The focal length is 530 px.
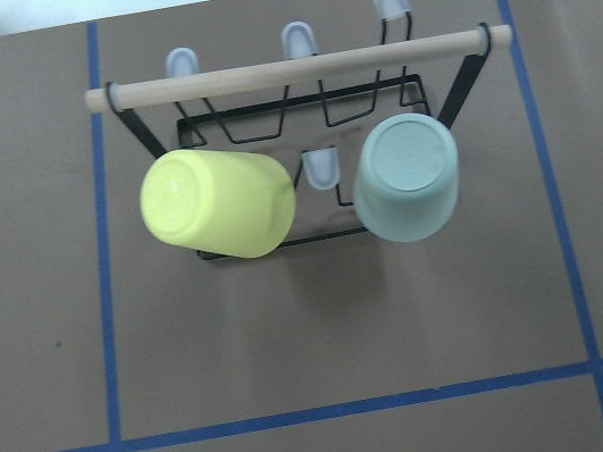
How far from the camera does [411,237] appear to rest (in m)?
0.364

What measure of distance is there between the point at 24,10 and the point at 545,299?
0.673 metres

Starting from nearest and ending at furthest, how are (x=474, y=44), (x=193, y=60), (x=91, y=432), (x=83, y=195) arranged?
(x=474, y=44), (x=193, y=60), (x=91, y=432), (x=83, y=195)

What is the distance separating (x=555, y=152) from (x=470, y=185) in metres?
0.084

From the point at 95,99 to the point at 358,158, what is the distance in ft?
0.789

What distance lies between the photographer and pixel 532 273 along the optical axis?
45.2cm

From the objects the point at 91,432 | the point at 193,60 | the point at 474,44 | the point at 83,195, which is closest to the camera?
the point at 474,44

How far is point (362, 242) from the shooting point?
0.466m

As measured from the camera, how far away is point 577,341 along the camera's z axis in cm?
43.8

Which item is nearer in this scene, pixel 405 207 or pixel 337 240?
pixel 405 207

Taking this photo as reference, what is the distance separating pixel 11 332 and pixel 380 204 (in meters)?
0.349

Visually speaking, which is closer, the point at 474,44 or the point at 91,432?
the point at 474,44

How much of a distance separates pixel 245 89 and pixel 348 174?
0.587 feet

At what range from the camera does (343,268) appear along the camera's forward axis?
462mm

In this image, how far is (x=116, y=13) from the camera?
0.645 metres

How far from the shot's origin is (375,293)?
0.456 metres

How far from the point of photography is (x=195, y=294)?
18.30 inches

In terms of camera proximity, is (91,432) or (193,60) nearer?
(193,60)

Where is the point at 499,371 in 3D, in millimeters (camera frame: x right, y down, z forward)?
(165, 122, 437)

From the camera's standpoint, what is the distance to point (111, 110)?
31.1 centimetres

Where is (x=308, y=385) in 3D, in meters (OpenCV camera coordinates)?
(0.006, 0.135, 0.444)

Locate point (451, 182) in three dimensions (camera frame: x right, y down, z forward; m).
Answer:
(0.093, -0.027, 0.325)

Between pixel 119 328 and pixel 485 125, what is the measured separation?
375 millimetres
